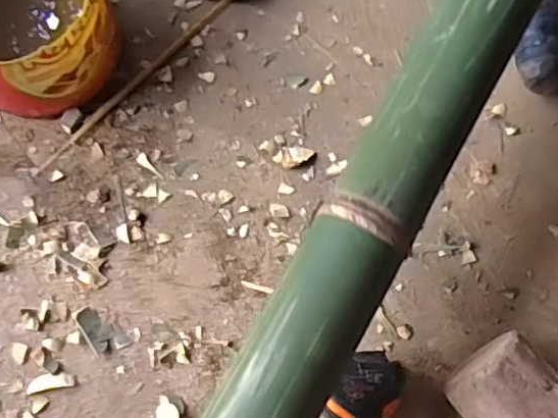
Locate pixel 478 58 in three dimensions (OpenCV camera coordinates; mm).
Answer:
(131, -97, 425)

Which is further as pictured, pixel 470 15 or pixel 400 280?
pixel 400 280

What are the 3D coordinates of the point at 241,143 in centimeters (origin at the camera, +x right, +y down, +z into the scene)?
(-3.3, -5.7, 57.0)

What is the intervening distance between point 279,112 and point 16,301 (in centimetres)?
27.7

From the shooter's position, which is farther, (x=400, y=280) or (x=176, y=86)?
(x=176, y=86)

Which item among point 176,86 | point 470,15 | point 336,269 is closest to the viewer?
point 336,269

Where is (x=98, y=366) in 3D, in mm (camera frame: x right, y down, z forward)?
(-148, 130, 511)

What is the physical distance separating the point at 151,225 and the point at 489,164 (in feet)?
0.981

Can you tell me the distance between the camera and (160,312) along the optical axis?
1.720ft

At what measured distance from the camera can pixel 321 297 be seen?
0.386 metres

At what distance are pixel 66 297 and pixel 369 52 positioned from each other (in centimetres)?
34.5

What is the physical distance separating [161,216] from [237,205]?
0.066 metres

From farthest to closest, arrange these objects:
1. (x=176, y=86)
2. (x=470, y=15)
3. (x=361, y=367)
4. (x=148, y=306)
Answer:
(x=176, y=86), (x=148, y=306), (x=361, y=367), (x=470, y=15)

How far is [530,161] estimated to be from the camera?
0.561 m

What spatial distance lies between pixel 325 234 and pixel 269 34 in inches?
10.52

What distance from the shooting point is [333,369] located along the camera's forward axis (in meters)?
0.390

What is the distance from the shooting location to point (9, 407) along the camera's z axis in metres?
0.498

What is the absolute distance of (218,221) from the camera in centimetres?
55.0

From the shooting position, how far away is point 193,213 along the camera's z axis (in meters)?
0.552

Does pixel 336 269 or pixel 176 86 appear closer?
pixel 336 269

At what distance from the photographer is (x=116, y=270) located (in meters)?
0.535

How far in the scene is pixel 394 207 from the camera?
404mm

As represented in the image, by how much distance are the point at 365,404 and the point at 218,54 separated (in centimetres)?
33.5
